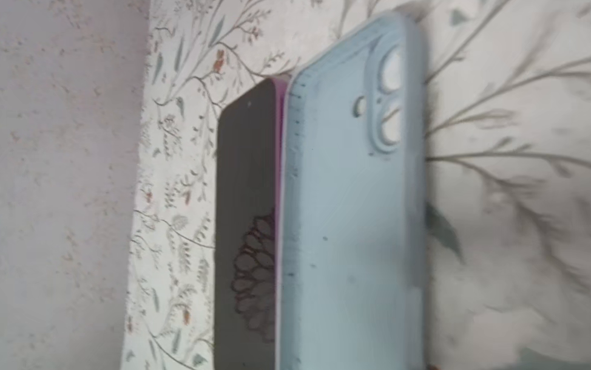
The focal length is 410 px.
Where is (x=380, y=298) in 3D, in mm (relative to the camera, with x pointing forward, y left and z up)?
(139, -31, -38)

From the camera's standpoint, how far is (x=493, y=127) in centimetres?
11.3

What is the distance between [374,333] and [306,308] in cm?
4.1

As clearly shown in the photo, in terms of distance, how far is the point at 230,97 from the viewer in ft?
0.888

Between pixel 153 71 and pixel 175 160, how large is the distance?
0.409 ft

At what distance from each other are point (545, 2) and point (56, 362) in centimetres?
53.3

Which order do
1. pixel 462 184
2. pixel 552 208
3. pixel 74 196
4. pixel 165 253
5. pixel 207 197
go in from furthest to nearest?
pixel 74 196 > pixel 165 253 > pixel 207 197 > pixel 462 184 > pixel 552 208

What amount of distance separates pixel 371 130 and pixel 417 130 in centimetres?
2.5

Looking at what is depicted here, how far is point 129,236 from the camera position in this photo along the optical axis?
0.507m

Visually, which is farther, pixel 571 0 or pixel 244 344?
pixel 244 344

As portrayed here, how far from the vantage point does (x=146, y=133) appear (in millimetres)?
428

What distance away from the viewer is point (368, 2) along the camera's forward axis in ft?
0.550

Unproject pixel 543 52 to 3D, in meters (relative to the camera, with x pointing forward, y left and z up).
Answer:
(0.105, -0.065, 0.032)

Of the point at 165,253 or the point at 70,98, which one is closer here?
the point at 165,253

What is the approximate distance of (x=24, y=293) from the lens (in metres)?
0.448

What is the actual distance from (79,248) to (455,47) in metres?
0.468

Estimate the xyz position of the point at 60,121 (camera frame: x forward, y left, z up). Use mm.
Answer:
(478, 251, 61)

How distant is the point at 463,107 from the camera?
0.403 feet

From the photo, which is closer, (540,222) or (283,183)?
(540,222)

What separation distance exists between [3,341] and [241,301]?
1.198 feet

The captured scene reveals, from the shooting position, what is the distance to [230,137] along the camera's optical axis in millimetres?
239

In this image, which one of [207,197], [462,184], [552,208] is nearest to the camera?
[552,208]

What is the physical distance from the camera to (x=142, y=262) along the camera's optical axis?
0.395 metres
